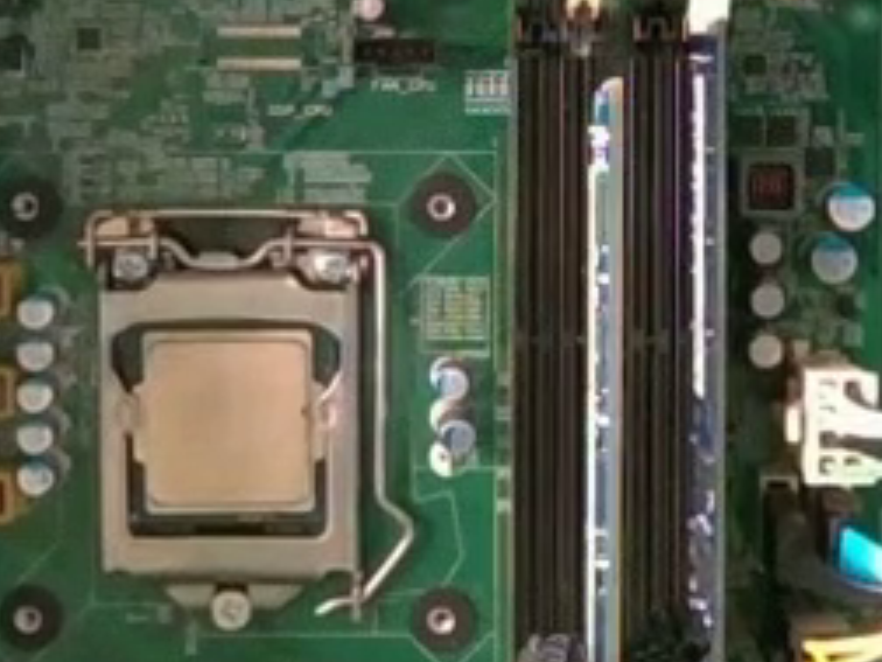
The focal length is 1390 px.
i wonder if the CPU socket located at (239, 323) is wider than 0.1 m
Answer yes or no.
No.
